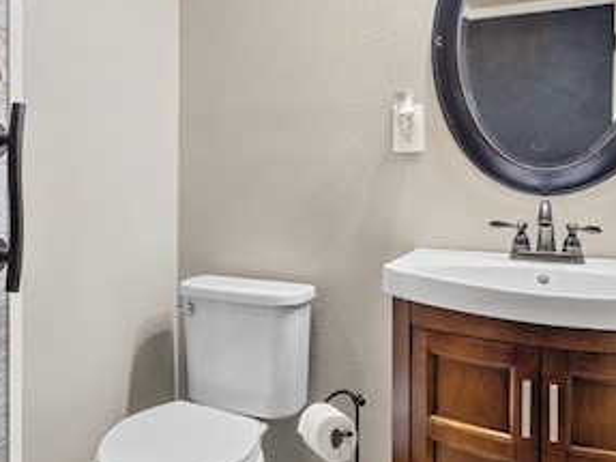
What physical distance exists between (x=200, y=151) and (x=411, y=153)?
0.69 metres

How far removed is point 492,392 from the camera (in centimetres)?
144

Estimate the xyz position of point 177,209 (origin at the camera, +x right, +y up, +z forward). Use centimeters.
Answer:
(-46, 7, 219)

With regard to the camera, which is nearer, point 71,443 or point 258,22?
point 71,443

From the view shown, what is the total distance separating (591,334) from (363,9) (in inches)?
42.7

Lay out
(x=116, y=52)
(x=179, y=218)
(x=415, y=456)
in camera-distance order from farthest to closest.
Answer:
(x=179, y=218), (x=116, y=52), (x=415, y=456)

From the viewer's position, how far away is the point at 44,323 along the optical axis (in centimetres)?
158

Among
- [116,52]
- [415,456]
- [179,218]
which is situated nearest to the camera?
[415,456]

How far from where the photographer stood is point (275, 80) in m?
2.05

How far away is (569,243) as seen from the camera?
174 cm

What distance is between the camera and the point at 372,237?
1984mm

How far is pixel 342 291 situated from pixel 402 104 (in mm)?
576

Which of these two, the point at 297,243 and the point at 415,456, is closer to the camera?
the point at 415,456

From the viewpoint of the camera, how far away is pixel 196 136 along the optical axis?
7.09ft

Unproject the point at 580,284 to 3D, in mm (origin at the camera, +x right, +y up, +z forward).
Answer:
(582, -114, 1627)

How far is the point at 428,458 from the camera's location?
1.51 meters

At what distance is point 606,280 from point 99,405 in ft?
4.33

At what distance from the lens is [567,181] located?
1.81m

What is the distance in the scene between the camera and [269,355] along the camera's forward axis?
74.3 inches

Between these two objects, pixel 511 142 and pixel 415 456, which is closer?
pixel 415 456

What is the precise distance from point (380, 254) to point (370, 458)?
60cm

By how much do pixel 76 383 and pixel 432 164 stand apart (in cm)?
117

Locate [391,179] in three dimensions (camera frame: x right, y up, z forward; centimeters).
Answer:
(22, 15, 195)
